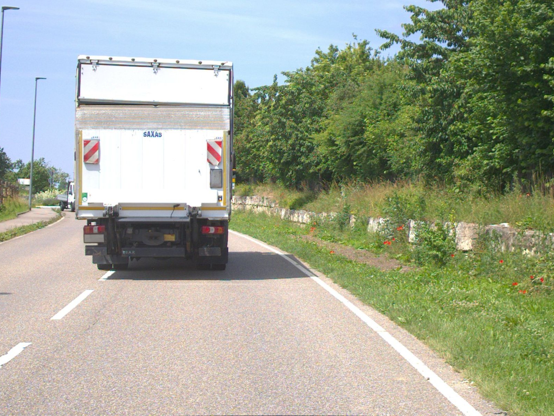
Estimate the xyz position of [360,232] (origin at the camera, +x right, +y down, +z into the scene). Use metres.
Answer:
(2.62, 0.74, 37.17)

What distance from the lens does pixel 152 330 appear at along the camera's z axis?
41.3 feet

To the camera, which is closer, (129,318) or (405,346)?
(405,346)

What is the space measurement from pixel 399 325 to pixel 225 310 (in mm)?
2437

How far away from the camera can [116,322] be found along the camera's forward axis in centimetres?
1331

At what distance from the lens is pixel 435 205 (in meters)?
29.6

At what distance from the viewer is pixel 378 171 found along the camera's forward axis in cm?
4558

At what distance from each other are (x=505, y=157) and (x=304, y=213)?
2485 centimetres

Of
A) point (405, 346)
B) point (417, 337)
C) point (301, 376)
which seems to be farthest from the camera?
point (417, 337)

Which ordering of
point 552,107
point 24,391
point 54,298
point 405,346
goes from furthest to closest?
1. point 552,107
2. point 54,298
3. point 405,346
4. point 24,391

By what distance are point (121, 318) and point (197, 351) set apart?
281 cm

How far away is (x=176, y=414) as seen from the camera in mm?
8020

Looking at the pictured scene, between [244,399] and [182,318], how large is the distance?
17.2 ft

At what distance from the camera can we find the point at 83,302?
50.7ft

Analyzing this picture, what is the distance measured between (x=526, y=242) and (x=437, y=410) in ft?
38.6

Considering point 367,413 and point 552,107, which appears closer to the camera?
point 367,413

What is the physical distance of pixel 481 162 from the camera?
30259 mm

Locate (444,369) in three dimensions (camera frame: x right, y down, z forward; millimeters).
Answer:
(1436, 1368, 10165)

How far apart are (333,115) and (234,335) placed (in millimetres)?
40632

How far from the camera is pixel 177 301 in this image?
1580 centimetres

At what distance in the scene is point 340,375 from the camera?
379 inches

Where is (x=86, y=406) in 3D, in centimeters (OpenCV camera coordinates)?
(-132, 137, 823)

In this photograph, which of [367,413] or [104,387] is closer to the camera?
[367,413]
